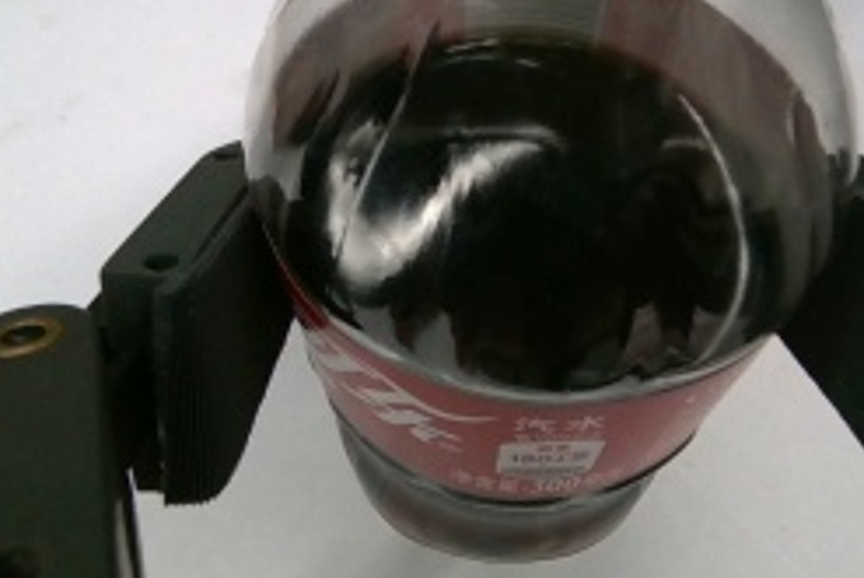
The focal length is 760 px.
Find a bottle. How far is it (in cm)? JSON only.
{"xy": [550, 120], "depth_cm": 6.6}
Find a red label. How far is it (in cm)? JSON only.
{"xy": [501, 450], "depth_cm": 7.9}
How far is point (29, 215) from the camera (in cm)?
23.2
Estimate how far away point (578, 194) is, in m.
0.07
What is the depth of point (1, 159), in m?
0.24
